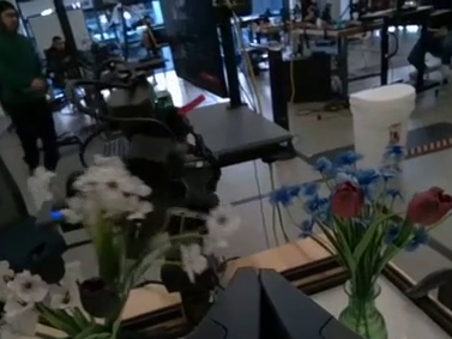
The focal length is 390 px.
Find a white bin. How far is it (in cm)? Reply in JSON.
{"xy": [384, 103], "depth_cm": 282.1}
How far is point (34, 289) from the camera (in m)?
0.382
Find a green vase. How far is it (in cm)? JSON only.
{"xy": [360, 316], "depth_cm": 56.2}
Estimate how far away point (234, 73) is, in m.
1.504
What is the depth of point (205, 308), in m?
0.694
